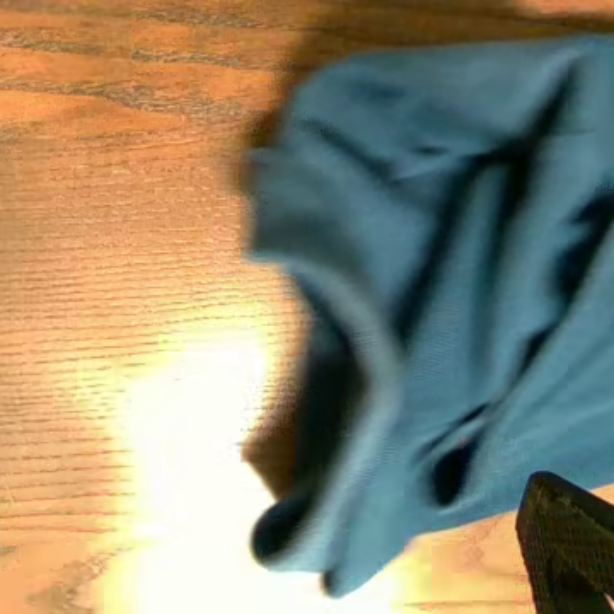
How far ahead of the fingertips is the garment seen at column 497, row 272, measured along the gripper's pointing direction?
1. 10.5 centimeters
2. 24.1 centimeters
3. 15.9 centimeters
3.
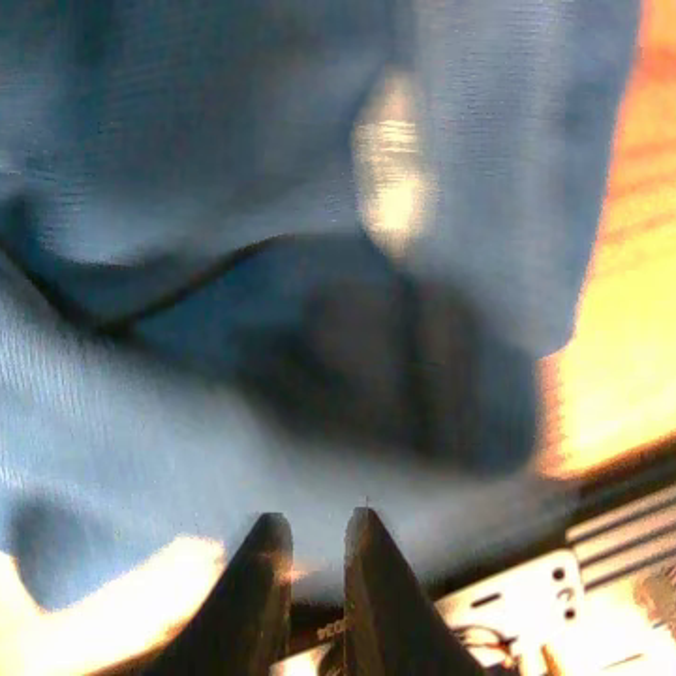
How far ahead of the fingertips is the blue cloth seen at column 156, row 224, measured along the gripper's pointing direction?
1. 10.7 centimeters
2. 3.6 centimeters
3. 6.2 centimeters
1.
